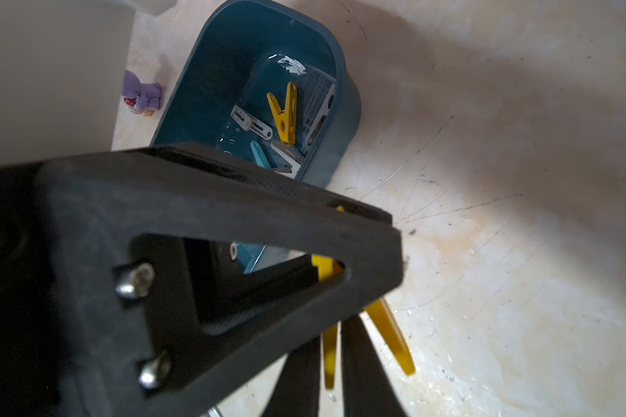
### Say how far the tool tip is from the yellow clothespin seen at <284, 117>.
8 inches.

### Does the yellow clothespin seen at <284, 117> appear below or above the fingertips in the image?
Above.

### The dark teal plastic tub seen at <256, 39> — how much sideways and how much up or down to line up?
Left 3 inches and up 3 inches.

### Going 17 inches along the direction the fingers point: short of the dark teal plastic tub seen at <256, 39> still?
No.

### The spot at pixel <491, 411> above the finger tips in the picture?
No.

